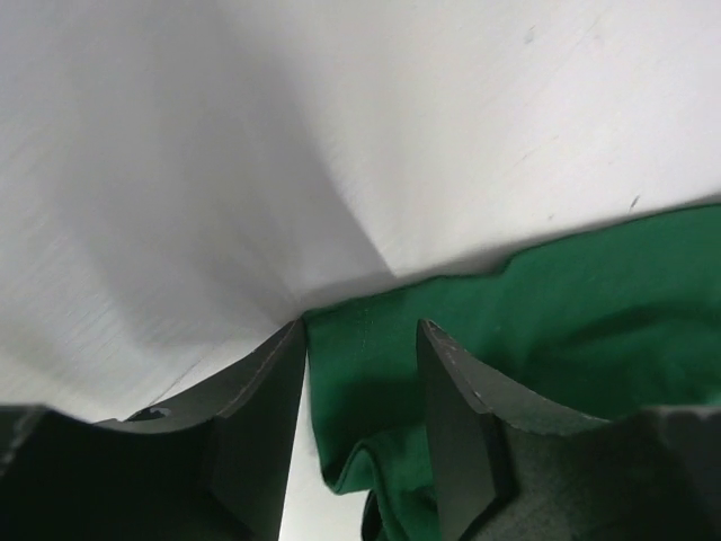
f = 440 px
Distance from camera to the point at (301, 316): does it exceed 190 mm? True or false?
false
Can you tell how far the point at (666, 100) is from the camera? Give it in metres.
approximately 0.166 m
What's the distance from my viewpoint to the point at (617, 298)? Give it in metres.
approximately 0.216 m
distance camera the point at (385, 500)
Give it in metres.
approximately 0.154 m
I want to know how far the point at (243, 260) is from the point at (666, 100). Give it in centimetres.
approximately 16.7 cm
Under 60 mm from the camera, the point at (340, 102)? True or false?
false
